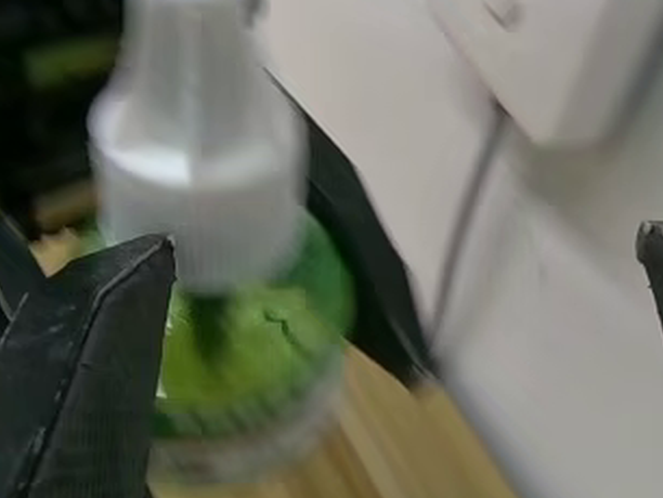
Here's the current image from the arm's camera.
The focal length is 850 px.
sensor-to-bottle at (224, 302) distance: 4.8 in
true distance the spot at pixel (510, 234) to the spot at pixel (193, 312): 10.4 in
range to the spot at pixel (245, 37): 4.0 in
the spot at pixel (102, 347) z distance from camera: 3.1 in
the spot at pixel (401, 483) observed depth: 15.1 in
